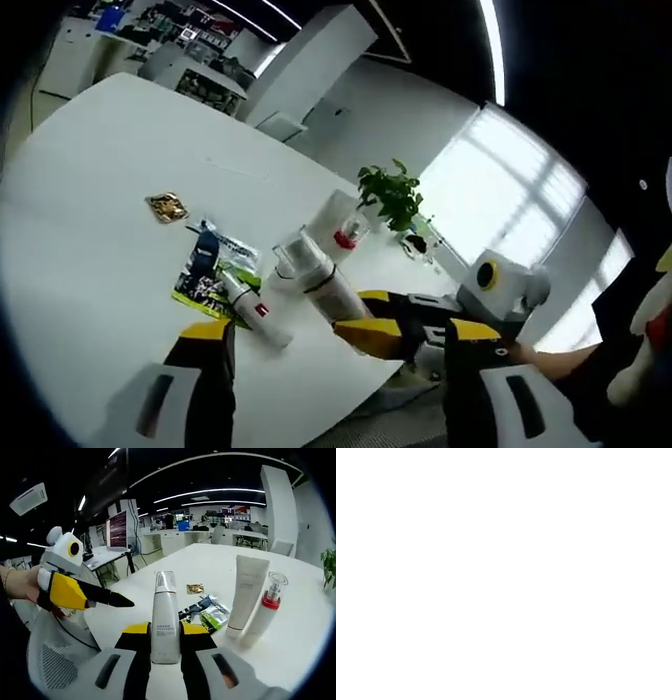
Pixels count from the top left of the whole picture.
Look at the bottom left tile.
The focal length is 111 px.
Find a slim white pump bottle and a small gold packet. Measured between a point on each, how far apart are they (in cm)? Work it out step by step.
Slim white pump bottle: pixel (165, 624), depth ≈ 10.1 cm
Small gold packet: pixel (195, 588), depth ≈ 41.7 cm
Offset in the image plane ≈ 11.3 cm
Depth offset = 41.7 - 10.1 = 31.6 cm
Total distance = √(offset in the image plane² + depth offset²) = √(11.3² + 31.6²) = 33.6 cm
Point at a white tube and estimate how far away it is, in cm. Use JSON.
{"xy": [244, 596], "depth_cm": 15.8}
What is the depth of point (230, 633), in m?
0.202
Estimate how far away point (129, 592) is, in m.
0.460
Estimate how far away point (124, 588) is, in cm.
49.4
